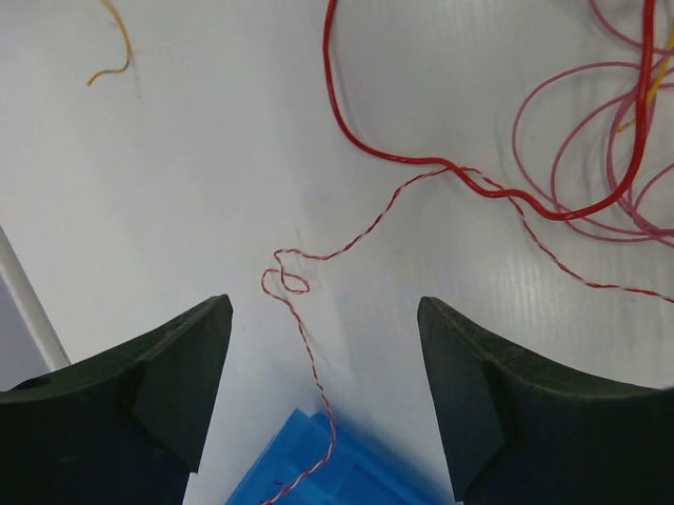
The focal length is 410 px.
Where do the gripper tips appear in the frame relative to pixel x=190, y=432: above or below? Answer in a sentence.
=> In the frame, the gripper tips are above pixel x=190, y=432.
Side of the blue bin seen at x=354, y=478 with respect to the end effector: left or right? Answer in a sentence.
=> From the hand's current position, the blue bin seen at x=354, y=478 is to the right.
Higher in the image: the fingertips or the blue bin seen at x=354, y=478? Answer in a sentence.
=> The fingertips are higher in the image.
